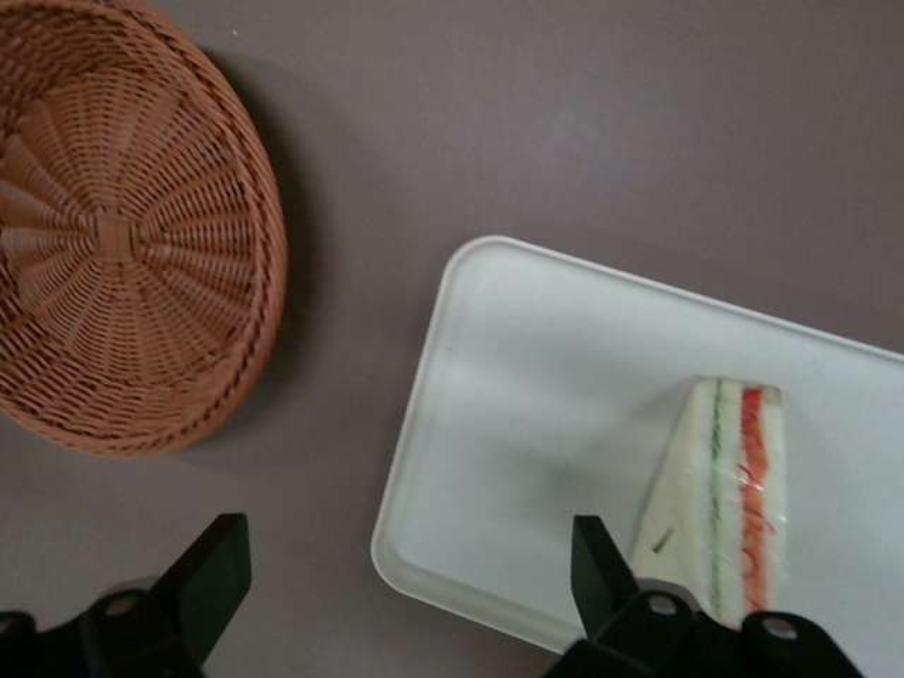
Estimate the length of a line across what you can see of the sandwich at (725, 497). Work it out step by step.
Physical span ~ 8.0 cm
Edges: (657, 475), (785, 518)
Span in pixels = sqrt((785 - 657)**2 + (518 - 475)**2) = 135 px
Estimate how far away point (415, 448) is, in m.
0.384
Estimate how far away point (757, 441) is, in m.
0.302
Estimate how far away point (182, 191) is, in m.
0.364
